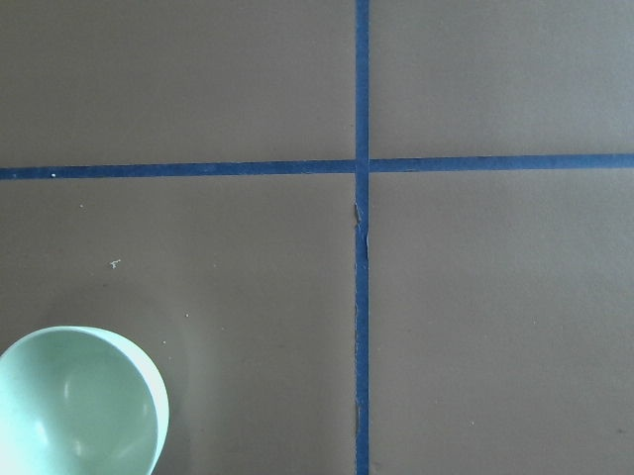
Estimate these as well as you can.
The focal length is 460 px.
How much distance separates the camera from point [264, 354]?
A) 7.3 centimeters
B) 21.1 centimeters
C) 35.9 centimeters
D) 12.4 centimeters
C)

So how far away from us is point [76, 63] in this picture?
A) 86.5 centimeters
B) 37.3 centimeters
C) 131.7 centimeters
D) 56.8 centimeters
B)

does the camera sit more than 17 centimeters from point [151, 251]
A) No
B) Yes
B)

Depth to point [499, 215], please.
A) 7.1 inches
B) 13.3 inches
B)

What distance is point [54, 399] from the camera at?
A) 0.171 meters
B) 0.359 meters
B)

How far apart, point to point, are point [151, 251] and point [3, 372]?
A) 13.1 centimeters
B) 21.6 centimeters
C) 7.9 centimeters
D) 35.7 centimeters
A)

